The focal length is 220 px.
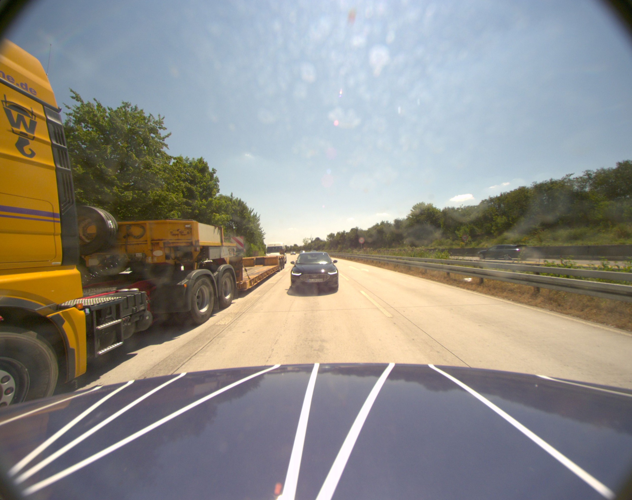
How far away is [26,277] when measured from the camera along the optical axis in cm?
198

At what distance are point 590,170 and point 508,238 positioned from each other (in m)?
8.33

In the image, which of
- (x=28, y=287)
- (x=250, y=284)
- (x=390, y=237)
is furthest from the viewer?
(x=390, y=237)

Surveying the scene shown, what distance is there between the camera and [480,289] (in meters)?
7.72

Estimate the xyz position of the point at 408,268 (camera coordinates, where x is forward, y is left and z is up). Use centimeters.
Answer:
(1440, -589, -107)

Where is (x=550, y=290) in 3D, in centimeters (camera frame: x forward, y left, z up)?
(543, -570, -93)

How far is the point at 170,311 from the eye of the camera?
415 centimetres

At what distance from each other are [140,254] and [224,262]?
7.22ft

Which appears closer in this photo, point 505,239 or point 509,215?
point 505,239

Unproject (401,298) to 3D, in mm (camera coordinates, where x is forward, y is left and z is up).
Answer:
(7250, -2764, -1495)

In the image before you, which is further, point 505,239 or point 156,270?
point 505,239

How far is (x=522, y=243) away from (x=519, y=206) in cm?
562

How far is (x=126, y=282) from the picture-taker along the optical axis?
16.1 feet

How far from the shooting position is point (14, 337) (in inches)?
78.6

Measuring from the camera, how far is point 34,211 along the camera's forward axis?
2.05 m

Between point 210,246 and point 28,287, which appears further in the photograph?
point 210,246

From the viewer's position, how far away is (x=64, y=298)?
2.24 meters

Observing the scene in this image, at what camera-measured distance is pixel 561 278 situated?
539 cm

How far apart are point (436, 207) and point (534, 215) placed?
66.8ft

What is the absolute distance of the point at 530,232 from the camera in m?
23.2

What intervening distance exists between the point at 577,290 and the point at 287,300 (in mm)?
7281

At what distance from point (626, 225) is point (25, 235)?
1162 inches

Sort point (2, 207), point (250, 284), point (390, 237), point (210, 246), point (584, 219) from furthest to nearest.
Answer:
point (390, 237)
point (584, 219)
point (250, 284)
point (210, 246)
point (2, 207)
